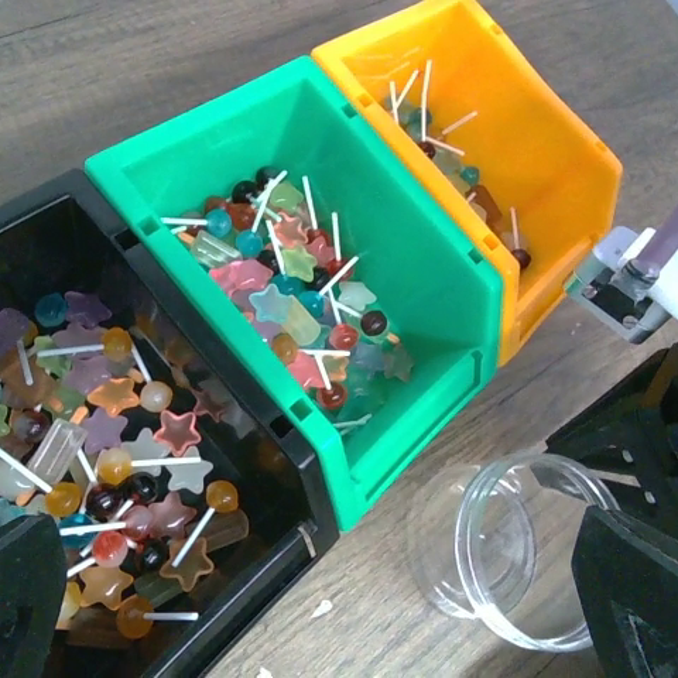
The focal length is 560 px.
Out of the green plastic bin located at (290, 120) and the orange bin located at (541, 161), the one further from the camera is the orange bin.
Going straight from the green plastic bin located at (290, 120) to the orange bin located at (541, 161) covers 16 centimeters.
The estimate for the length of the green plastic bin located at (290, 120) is 18 centimeters.
